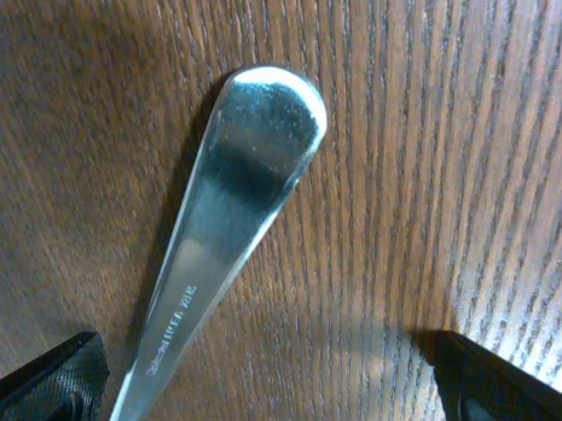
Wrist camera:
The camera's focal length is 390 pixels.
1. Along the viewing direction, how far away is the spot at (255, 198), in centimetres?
That's 7.4 centimetres.
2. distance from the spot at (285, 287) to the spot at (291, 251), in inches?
Best guess: 0.4 inches.
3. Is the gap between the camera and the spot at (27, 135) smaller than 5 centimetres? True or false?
False.
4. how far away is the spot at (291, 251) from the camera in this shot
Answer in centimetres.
Somewhere near 8.4 centimetres.
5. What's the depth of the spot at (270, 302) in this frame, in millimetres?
The spot at (270, 302) sits about 90 millimetres away.
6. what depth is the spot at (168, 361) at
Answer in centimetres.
Roughly 9.6 centimetres from the viewpoint.
